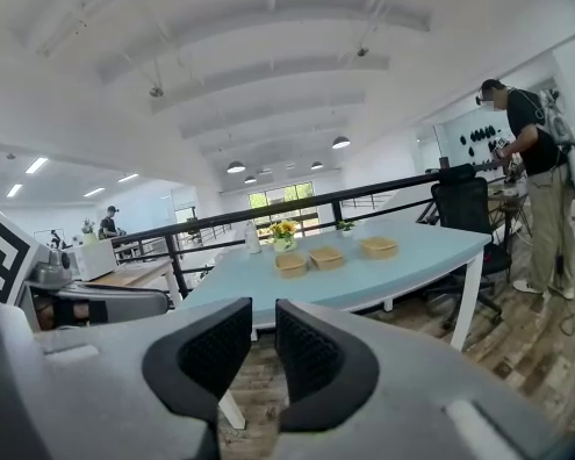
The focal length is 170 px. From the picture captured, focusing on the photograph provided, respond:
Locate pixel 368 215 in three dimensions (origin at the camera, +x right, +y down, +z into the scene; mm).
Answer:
(676, -112, 1422)

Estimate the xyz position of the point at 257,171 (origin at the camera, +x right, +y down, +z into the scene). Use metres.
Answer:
(-1.159, -2.307, 6.597)

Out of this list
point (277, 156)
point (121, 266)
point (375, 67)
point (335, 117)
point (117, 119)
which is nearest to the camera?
point (121, 266)

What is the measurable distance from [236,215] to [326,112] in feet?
15.676

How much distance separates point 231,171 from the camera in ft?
14.507

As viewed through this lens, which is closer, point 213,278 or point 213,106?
point 213,278

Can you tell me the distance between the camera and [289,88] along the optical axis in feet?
11.093

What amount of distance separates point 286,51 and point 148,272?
3.959 m

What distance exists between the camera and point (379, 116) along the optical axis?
159.99 inches

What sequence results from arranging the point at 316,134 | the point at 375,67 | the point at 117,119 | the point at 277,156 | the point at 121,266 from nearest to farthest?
the point at 121,266
the point at 117,119
the point at 375,67
the point at 316,134
the point at 277,156

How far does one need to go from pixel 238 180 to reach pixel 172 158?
3.201 meters

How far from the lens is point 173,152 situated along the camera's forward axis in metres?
3.749

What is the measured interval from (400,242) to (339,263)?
13.64 inches

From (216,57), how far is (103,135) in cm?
237.6

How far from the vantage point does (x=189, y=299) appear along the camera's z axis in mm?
556

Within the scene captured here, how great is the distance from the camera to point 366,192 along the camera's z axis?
1.341m

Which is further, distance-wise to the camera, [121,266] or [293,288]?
[121,266]

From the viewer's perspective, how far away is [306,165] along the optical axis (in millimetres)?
6896

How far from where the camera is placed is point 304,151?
639.8 centimetres

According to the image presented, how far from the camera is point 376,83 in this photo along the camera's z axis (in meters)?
3.447

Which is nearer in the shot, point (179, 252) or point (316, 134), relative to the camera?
point (179, 252)

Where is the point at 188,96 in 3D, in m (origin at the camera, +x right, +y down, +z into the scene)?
(-2.006, -2.802, 2.738)

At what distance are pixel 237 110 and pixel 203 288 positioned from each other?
14.819 ft
